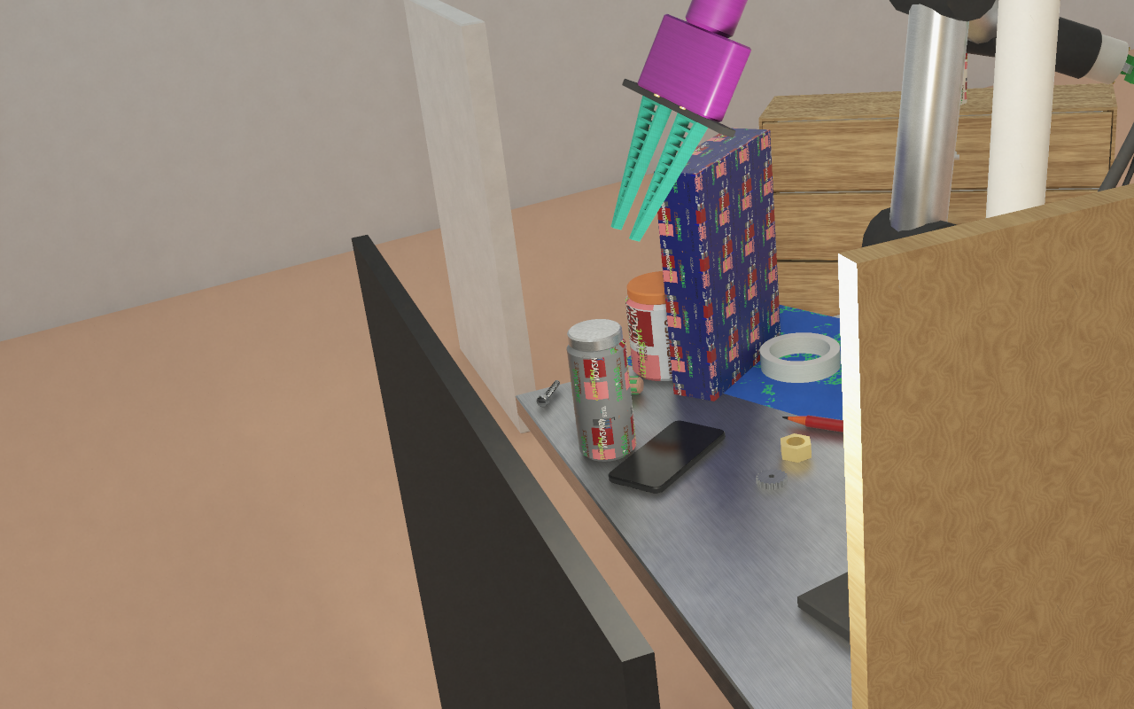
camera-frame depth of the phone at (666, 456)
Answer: 1.44 metres, roughly.
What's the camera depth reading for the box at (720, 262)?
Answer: It's roughly 1.53 metres from the lens.
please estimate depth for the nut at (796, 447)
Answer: 1.41 metres, roughly.
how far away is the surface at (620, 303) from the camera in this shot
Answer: That's 4.05 metres.
